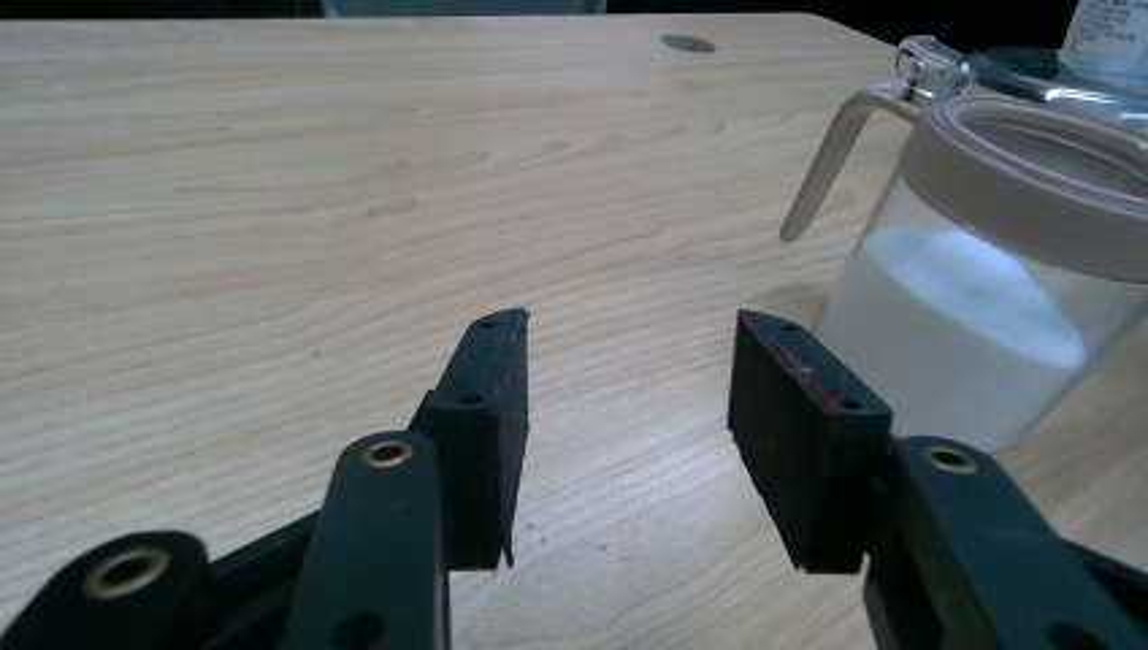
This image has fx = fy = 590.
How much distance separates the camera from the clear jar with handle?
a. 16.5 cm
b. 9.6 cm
a. 16.5 cm
